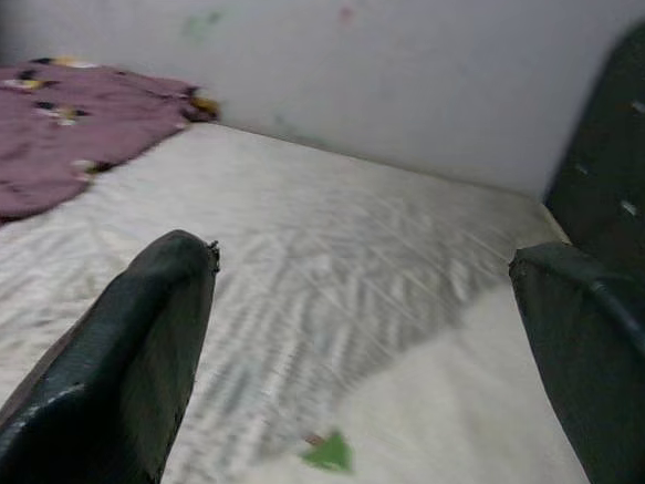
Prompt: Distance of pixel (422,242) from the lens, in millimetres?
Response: Maybe 962 mm.

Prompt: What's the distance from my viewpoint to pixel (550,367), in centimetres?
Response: Close to 8.8 cm.

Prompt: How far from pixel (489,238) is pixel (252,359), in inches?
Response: Estimated: 26.4 in.

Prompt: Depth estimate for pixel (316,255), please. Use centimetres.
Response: Maybe 84.6 cm.

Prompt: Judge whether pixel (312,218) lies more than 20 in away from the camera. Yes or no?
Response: Yes

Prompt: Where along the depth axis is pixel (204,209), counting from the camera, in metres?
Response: Its depth is about 0.917 m.

